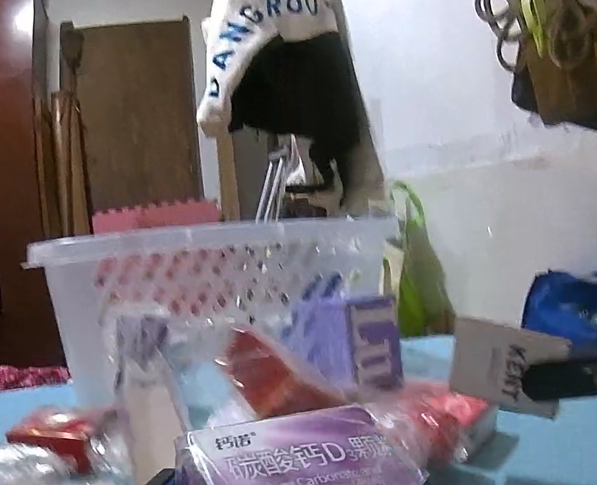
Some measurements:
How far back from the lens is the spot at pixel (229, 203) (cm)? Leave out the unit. 299
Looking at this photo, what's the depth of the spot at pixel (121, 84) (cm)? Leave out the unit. 278
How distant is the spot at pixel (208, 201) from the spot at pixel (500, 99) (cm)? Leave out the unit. 215
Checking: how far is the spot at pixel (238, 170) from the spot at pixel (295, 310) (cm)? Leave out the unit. 268
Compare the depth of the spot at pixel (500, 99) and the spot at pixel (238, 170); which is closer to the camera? spot at pixel (500, 99)
